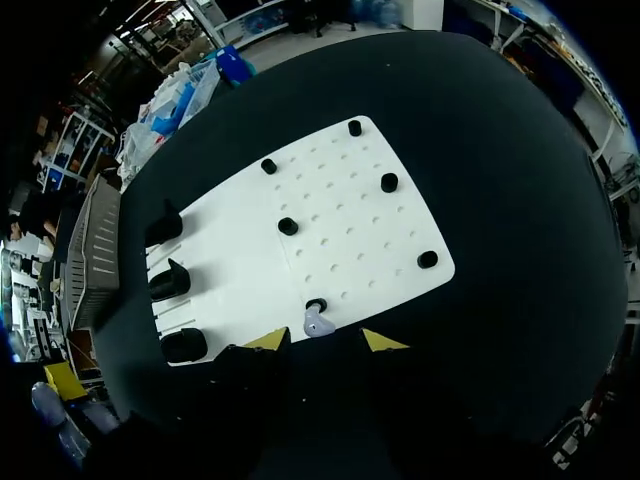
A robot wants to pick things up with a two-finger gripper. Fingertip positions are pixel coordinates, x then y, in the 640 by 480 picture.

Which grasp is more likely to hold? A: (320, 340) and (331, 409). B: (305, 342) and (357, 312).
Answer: B

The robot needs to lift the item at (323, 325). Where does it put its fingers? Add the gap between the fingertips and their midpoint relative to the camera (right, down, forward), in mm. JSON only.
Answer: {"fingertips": [[301, 329], [342, 299]], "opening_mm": 36, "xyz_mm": [-2, 43, 136]}

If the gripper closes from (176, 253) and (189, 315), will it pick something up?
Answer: Yes

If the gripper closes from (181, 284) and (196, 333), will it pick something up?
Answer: No

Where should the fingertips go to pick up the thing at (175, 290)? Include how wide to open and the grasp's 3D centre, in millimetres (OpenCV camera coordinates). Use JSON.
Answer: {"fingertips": [[170, 254], [188, 317]], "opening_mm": 70, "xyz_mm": [-144, 33, 169]}

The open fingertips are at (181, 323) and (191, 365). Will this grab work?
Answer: Yes

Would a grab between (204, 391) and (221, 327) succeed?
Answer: No

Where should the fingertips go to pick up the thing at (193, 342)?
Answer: [[182, 319], [200, 370]]

